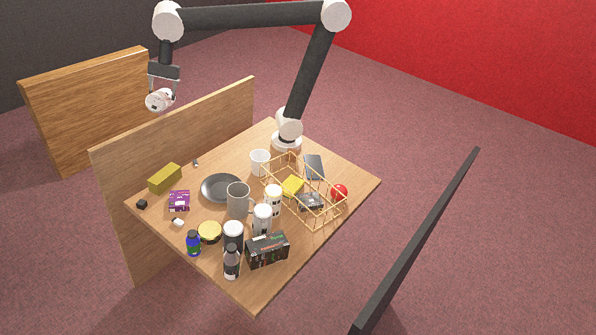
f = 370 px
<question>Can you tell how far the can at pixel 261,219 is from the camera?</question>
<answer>Roughly 1.19 meters</answer>
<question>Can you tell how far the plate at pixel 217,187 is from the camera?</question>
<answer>Roughly 1.42 meters</answer>
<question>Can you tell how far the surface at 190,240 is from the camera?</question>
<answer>Roughly 1.14 meters</answer>
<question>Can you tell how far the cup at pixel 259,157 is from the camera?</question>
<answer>Roughly 1.51 meters</answer>
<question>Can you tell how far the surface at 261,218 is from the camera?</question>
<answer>Roughly 1.19 meters</answer>
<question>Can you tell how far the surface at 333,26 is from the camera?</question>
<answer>Roughly 1.28 meters</answer>
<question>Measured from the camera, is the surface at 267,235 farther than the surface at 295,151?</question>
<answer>No</answer>
